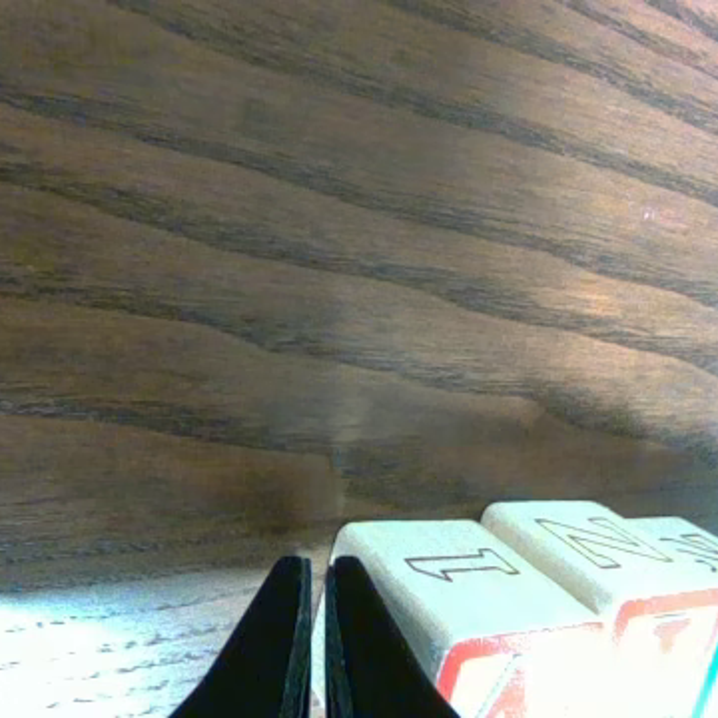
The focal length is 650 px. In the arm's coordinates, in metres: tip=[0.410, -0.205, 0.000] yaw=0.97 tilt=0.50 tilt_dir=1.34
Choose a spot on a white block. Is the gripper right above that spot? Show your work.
White block: at (661, 605)
Going straight down, the gripper lands at: (283, 559)
Error right in the image ~ 0.051 m
Error up in the image ~ -0.006 m
Image right, in the arm's axes = (cos(yaw), sin(yaw)) = (cos(0.97), sin(0.97)) = (0.565, 0.825)
Image up, in the arm's axes = (-sin(yaw), cos(yaw)) = (-0.825, 0.565)
Move = error right * image right + error up * image up = 0.051 * (0.565, 0.825) + (-0.006) * (-0.825, 0.565) = (0.034, 0.039) m
Goal = tip + move = (0.410, -0.205) + (0.034, 0.039) = (0.444, -0.166) m
Distance to move = sqrt(0.034**2 + 0.039**2) = 0.052 m
Lined up (within 0.02 m)? 0.052 >= 0.02, so no
